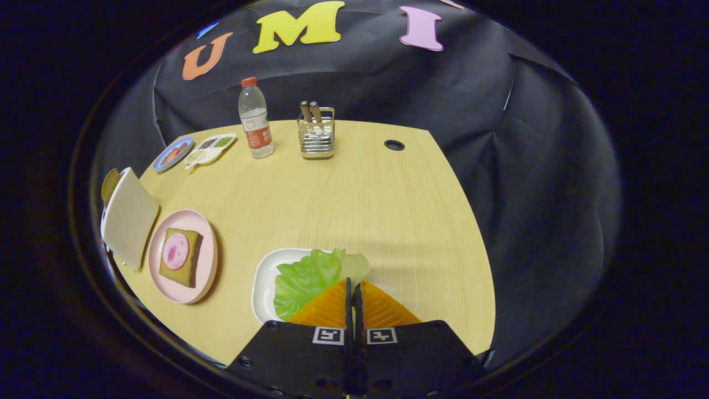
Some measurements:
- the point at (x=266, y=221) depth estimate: 260mm.
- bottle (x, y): (x=255, y=119)
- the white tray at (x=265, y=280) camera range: 192mm.
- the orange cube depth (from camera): Orange cube not found.
